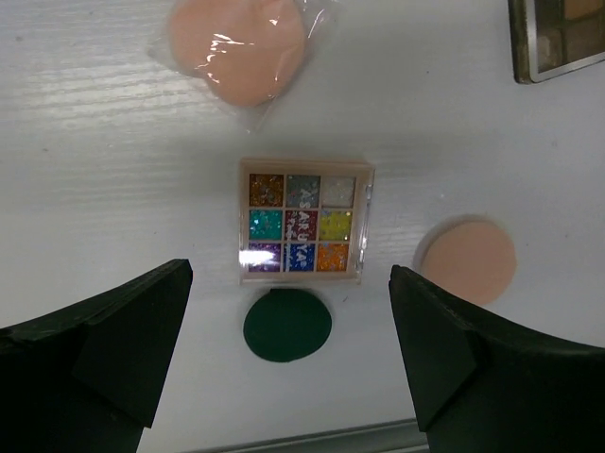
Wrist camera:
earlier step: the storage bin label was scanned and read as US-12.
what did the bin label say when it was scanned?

the bin label said US-12.

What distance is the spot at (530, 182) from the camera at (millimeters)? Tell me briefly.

216 mm from the camera.

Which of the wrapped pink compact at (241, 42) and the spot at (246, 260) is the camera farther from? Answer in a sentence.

The spot at (246, 260) is more distant.

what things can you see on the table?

there's a glittery palette, a peach round pad in clear plastic, an unwrapped peach round pad, a dark green rounded pad and part of a dark case with a clear window.

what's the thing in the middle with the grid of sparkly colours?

it's a glitter makeup palette with nine little squares.

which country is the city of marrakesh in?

morocco

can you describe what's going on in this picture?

a gripper with two dark fingers is looking down at a pale surface with some makeup-type items spread out on it. nothing is held between the fingers, and a darker case is partly cut off at the top right corner.

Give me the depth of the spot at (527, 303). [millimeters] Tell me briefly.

About 248 mm from the camera.

